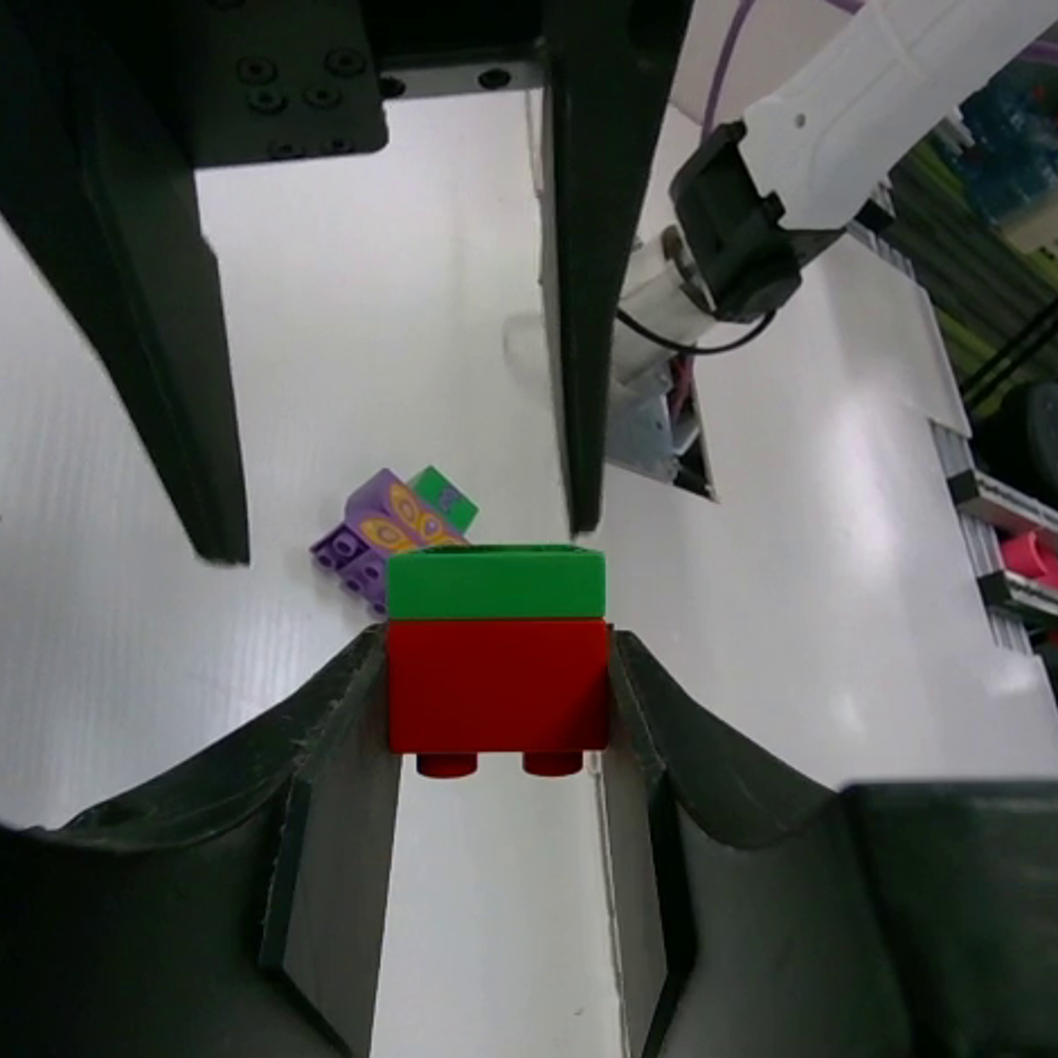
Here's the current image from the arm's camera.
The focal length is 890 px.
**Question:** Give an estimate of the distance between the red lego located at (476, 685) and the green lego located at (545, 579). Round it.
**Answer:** 2 cm

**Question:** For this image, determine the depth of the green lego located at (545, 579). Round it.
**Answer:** 13 cm

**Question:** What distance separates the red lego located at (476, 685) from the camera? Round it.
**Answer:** 13 cm

